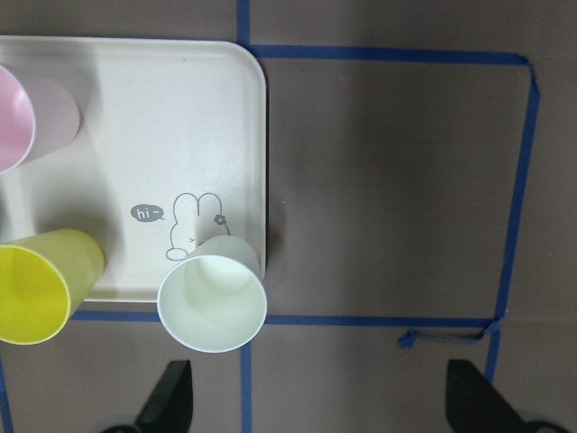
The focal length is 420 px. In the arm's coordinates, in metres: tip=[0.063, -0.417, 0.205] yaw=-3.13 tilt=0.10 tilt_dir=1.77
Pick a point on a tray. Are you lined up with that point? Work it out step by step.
Tray: pixel (160, 173)
Where the gripper would land: (301, 231)
Offset right in the image: about -0.119 m
Offset up in the image: about 0.054 m
Image right, in the arm's axes = (cos(yaw), sin(yaw)) = (cos(-3.13), sin(-3.13)) = (-1.000, -0.012)
Image up, in the arm's axes = (-sin(yaw), cos(yaw)) = (0.012, -1.000)
Move = offset right * image right + offset up * image up = -0.119 * (-1.000, -0.012) + 0.054 * (0.012, -1.000) = (0.120, -0.053) m
Goal = tip + move = (0.063, -0.417) + (0.120, -0.053) = (0.183, -0.470) m
Length of the move = sqrt(0.120^2 + (-0.053)^2) = 0.131 m
Lined up (within 0.02 m)? 0.131 >= 0.02, so no
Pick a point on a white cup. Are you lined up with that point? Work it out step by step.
White cup: pixel (211, 304)
Where the gripper would land: (301, 231)
Offset right in the image: about -0.080 m
Offset up in the image: about -0.057 m
Image right, in the arm's axes = (cos(yaw), sin(yaw)) = (cos(-3.13), sin(-3.13)) = (-1.000, -0.012)
Image up, in the arm's axes = (-sin(yaw), cos(yaw)) = (0.012, -1.000)
Move = offset right * image right + offset up * image up = -0.080 * (-1.000, -0.012) + (-0.057) * (0.012, -1.000) = (0.079, 0.058) m
Goal = tip + move = (0.063, -0.417) + (0.079, 0.058) = (0.142, -0.359) m
Length of the move = sqrt(0.079^2 + 0.058^2) = 0.098 m
Lined up (within 0.02 m)? 0.098 >= 0.02, so no
